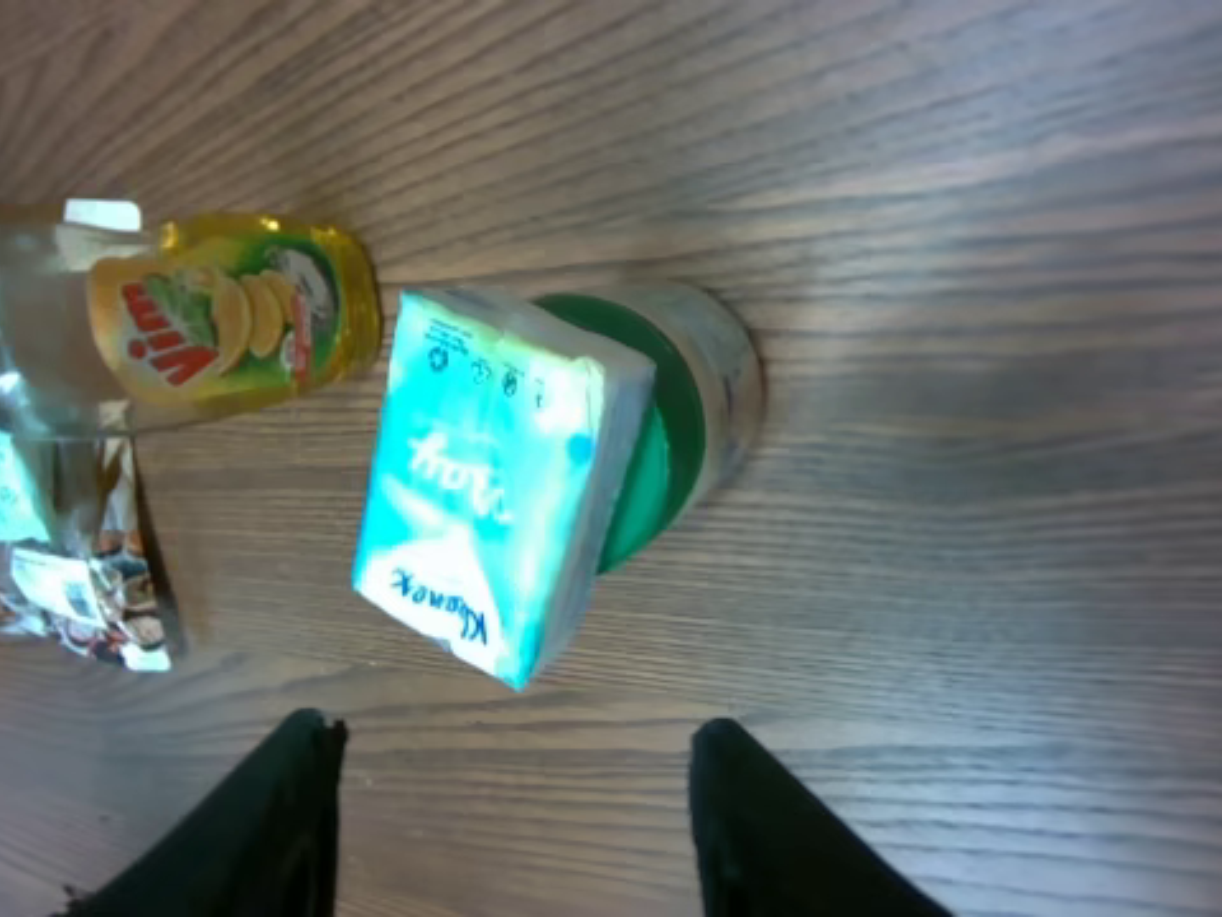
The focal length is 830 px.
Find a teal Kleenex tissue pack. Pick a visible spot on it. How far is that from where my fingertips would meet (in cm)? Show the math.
Where the fingertips would meet: at (535, 758), depth ≈ 9.5 cm
Teal Kleenex tissue pack: at (520, 393), depth ≈ 15.8 cm
Ahead = object depth − fingertip depth = 15.8 − 9.5 = 6.3 cm
Right of the fingertips ≈ -0.3 cm
Down from the fingertips ≈ -4.7 cm
Total distance = √(ahead² + right² + down²) = √(6.3² + (-0.3)² + (-4.7)²) = 7.9 cm
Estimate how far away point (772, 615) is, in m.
0.263
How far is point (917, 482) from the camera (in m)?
0.232
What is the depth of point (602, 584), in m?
0.292
